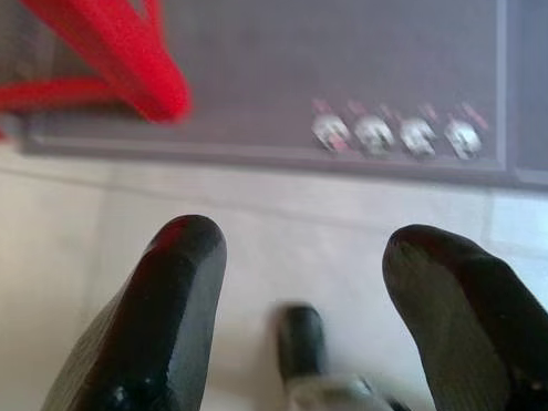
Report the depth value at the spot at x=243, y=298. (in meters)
around 0.677m
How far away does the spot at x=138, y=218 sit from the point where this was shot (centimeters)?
around 71.1cm
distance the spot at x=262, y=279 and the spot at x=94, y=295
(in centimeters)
around 26.6cm
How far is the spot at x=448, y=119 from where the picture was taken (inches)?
around 27.3in
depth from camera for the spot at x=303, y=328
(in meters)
around 0.635m
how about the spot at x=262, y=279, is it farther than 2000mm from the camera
nope
